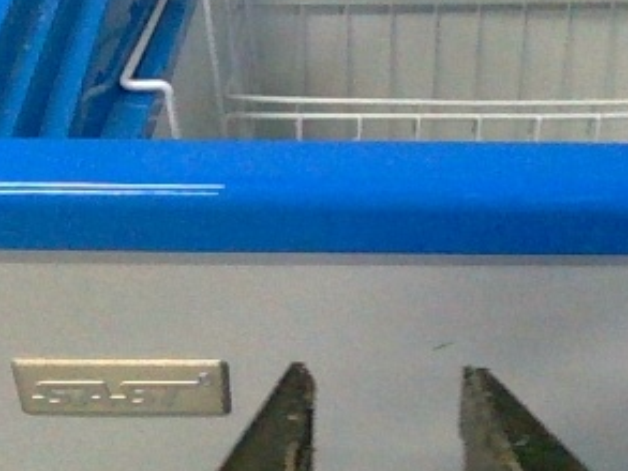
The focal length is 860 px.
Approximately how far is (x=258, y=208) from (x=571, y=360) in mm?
113

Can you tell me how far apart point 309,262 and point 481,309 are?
0.178 ft

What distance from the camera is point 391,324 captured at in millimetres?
262

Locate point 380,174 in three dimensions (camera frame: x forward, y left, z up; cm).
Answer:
(23.7, -1.8, 1.7)

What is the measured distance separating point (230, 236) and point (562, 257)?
0.096 meters

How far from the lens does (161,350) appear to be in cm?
26.8

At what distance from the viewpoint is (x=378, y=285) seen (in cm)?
25.4

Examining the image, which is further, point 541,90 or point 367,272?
point 541,90

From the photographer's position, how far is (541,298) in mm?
256

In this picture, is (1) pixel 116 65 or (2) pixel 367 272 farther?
(1) pixel 116 65

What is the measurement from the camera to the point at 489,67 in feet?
2.464

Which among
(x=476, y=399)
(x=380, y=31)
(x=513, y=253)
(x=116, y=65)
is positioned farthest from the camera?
(x=380, y=31)

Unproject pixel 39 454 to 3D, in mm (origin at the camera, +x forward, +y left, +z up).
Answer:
(294, 94, -76)

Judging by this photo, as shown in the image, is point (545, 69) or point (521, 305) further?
point (545, 69)

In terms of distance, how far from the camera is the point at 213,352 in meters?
0.269

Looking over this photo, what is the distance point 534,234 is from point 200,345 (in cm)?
10.6

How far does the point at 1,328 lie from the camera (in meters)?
0.264

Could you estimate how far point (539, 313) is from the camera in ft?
0.852

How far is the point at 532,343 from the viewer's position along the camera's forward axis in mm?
266

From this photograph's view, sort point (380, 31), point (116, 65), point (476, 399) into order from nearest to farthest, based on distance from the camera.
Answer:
point (476, 399) < point (116, 65) < point (380, 31)

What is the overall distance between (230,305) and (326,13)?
0.511 metres

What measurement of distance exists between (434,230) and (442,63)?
1.763ft

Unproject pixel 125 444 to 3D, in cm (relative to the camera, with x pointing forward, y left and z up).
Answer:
(29.1, 6.4, -7.1)
